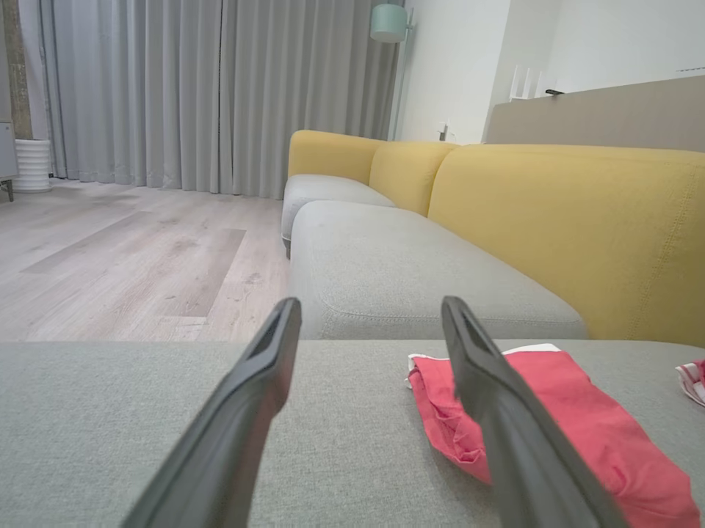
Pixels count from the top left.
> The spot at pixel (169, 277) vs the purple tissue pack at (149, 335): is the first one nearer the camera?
No purple tissue pack in view
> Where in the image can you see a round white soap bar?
Round white soap bar not found
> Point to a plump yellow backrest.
(596, 235)
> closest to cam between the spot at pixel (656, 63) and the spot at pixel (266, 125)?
The spot at pixel (656, 63)
